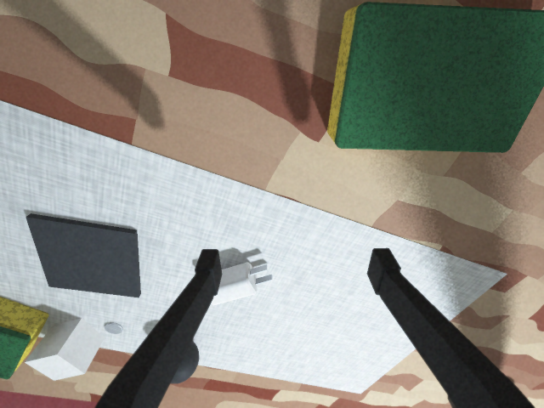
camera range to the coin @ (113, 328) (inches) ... 10.8
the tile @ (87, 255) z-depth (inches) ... 8.5
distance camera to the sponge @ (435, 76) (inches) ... 5.1
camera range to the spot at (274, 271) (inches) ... 9.4
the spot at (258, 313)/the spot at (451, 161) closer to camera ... spot at (451, 161)
